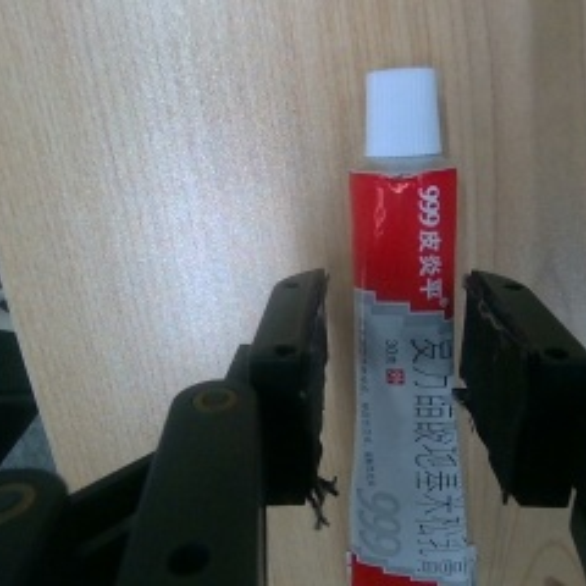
**Question:** If you counted objects on each side of the photo's vertical midline, which side's count, left or right, would include the white cap @ (404, 128)?
**Answer:** right

**Question:** Does the white cap @ (404, 128) appear somewhere other than right of the photo's centre?
**Answer:** no

